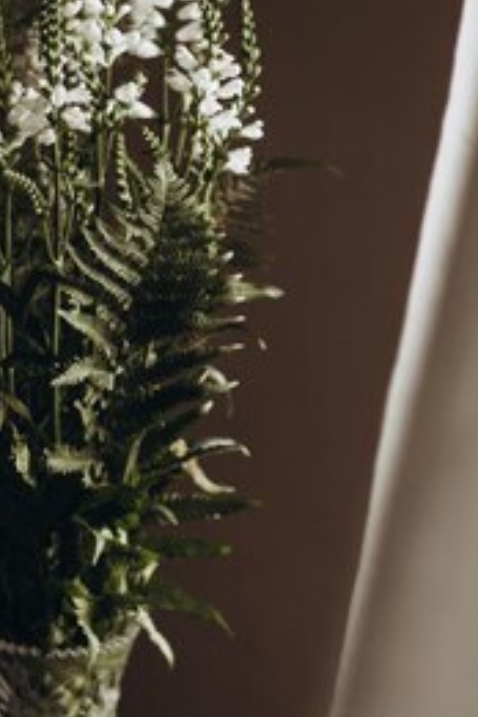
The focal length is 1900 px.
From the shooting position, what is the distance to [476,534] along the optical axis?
0.51 m

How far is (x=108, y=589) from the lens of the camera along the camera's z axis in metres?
1.28

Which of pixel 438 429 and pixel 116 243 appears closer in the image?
pixel 438 429

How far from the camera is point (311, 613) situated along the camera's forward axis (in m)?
2.42

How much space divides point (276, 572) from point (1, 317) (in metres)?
1.28

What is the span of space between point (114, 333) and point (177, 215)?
9cm

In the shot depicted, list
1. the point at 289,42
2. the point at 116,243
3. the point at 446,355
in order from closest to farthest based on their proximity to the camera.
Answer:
the point at 446,355 → the point at 116,243 → the point at 289,42

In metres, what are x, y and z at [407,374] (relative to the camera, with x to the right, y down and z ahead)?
(0.05, 0.00, 0.56)

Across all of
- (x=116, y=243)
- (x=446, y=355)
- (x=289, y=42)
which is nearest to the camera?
(x=446, y=355)

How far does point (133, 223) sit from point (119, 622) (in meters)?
0.28

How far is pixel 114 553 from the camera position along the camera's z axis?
4.17 ft

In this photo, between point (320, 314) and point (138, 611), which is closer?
point (138, 611)

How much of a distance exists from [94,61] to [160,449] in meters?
0.26

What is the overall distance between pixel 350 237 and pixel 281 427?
0.28m

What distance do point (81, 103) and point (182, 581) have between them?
1470mm

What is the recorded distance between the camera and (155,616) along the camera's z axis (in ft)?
8.59

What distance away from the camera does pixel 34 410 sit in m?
1.26

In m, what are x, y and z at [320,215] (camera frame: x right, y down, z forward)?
(0.10, -0.17, 2.32)

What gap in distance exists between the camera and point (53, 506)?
125 centimetres

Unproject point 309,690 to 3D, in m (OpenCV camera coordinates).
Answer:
(0.09, 0.42, 2.44)

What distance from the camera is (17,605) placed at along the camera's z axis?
1.28 m

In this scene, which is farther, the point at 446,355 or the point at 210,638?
the point at 210,638

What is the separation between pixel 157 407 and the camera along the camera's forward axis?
48.7 inches
